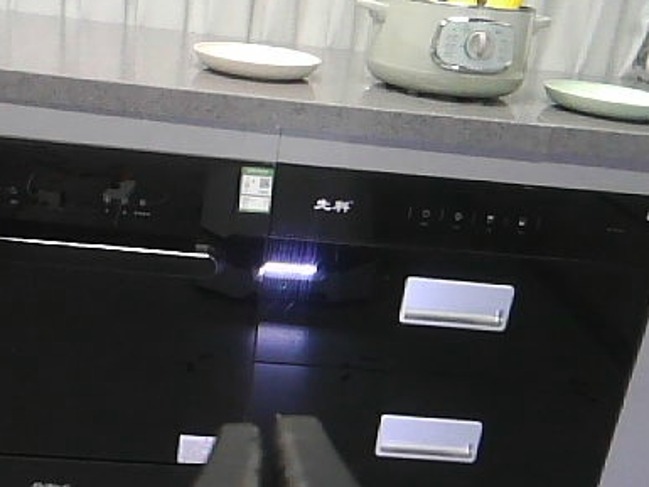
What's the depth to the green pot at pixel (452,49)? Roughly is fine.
The green pot at pixel (452,49) sits about 1.2 m away.
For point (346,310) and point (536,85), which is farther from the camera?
Point (536,85) is the more distant one.
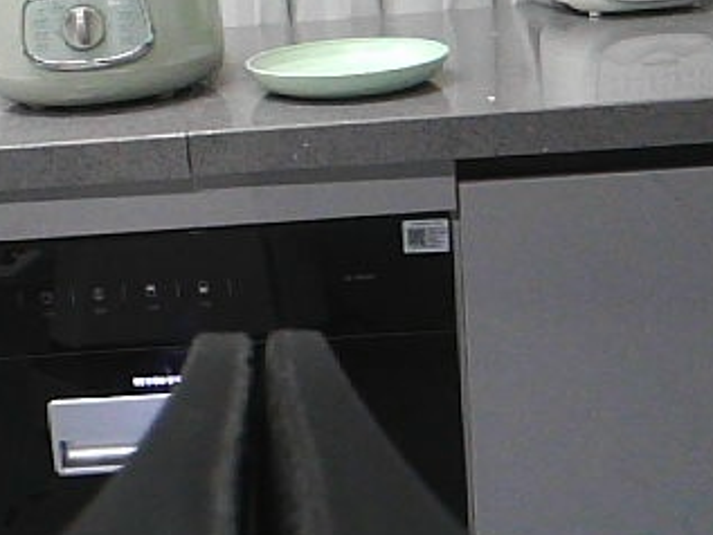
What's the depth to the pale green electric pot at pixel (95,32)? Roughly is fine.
The pale green electric pot at pixel (95,32) sits about 1.0 m away.
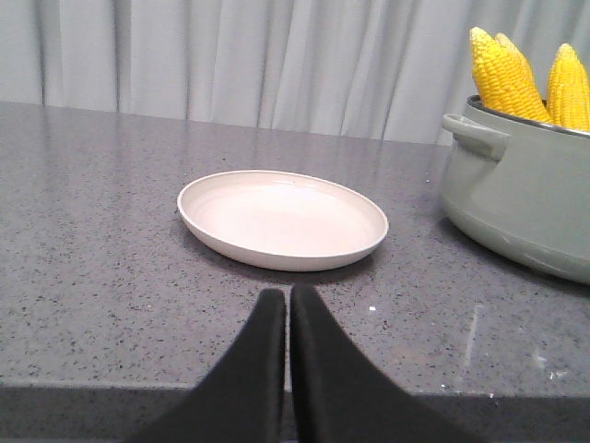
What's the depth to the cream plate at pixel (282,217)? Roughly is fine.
The cream plate at pixel (282,217) sits about 0.5 m away.
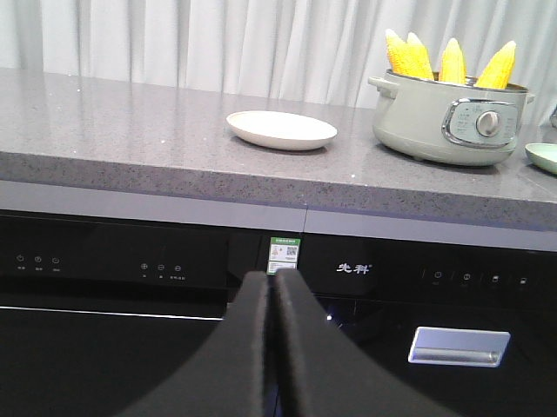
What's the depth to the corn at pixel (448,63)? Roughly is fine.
The corn at pixel (448,63) sits about 0.8 m away.
